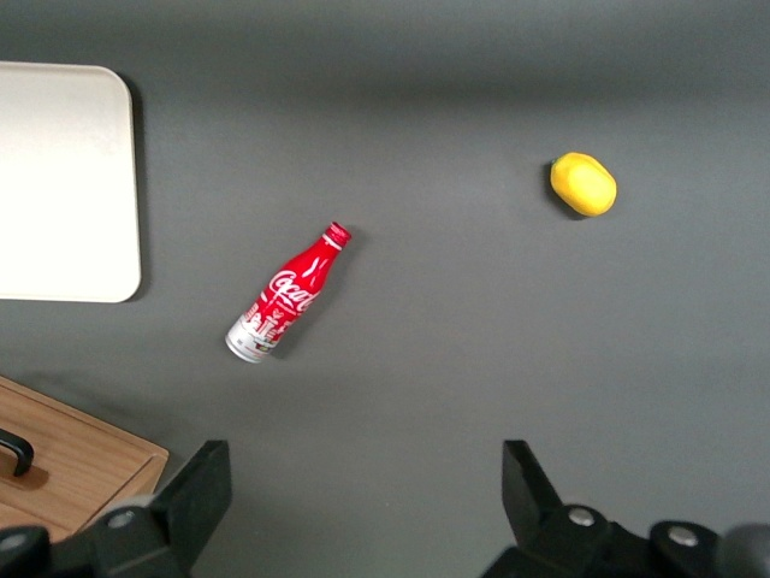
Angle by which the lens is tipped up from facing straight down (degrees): 10
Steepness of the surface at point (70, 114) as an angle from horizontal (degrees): 0
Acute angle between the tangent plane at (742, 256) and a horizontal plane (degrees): 0
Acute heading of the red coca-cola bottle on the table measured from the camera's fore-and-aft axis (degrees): 43
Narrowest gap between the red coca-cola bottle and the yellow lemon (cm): 23.6
